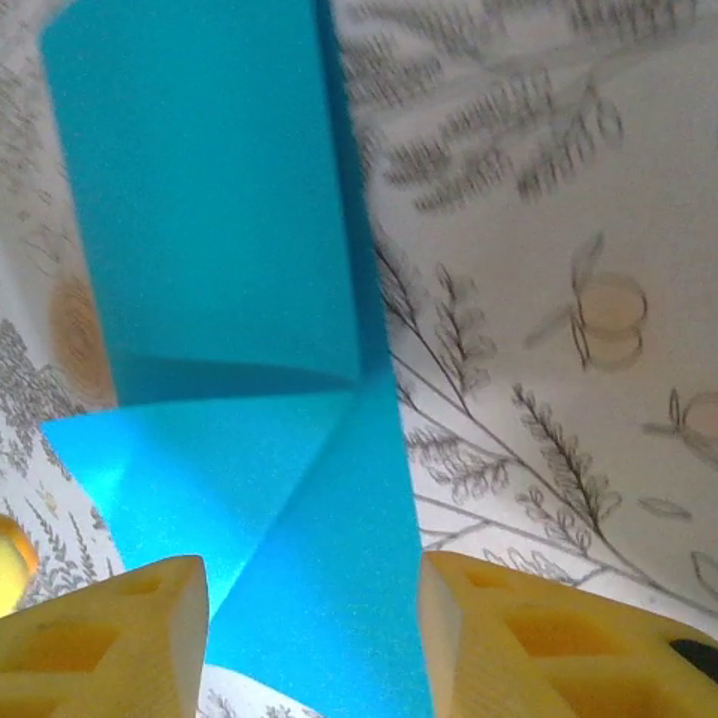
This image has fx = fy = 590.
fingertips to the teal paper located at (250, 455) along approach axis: 2.1 in.
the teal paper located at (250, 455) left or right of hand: Left.
